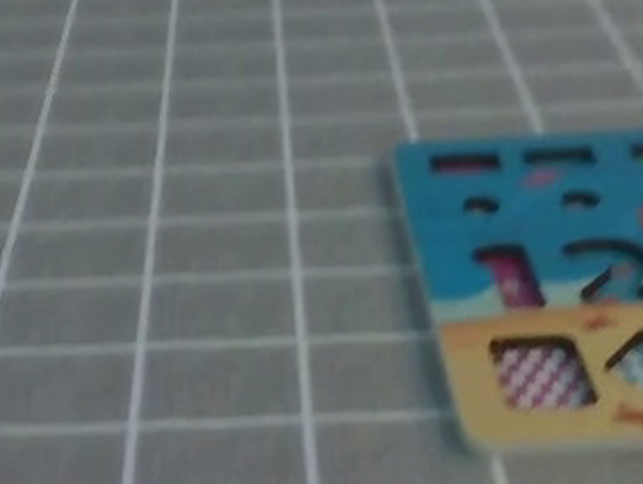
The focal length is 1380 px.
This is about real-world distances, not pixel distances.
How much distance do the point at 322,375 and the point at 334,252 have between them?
0.071 m

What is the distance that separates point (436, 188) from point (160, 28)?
210 millimetres

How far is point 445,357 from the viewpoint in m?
0.386

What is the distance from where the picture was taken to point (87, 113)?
0.560m

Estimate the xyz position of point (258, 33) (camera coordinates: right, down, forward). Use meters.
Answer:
(-0.028, -0.093, 0.625)

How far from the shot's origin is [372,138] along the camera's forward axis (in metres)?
0.525

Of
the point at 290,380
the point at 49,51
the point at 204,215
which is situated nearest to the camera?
the point at 290,380

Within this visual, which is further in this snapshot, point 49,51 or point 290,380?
point 49,51

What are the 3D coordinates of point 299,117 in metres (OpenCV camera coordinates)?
(-0.009, -0.049, 0.545)

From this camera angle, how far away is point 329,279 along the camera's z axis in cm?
43.5

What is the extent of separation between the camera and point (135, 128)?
1.778ft

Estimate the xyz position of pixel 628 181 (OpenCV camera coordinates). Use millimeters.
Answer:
(103, -20, 476)

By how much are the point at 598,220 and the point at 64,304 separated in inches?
6.81

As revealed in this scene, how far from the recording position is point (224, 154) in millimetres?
519

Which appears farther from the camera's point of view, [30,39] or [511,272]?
[30,39]

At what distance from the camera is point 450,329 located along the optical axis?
1.309 ft

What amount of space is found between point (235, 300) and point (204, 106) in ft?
0.498

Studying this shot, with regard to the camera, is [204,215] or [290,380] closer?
[290,380]

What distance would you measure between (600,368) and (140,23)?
1.108 ft

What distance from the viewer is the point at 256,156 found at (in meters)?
0.516

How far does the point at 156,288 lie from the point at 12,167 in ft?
0.366

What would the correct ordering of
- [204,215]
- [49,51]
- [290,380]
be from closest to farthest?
[290,380], [204,215], [49,51]

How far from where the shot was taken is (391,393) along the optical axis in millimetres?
380
